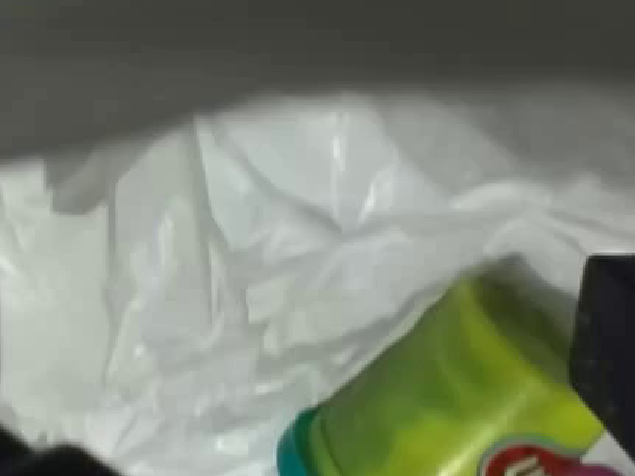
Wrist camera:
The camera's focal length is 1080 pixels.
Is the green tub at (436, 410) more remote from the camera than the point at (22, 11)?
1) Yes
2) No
1
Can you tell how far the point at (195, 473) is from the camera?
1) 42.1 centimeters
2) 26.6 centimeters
2
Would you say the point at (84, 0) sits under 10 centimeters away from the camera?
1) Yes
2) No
2
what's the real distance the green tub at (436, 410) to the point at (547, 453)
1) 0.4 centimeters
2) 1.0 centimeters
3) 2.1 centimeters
3
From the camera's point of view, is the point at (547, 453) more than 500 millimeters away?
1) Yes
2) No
2
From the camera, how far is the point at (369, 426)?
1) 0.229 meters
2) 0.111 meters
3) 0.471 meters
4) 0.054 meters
1
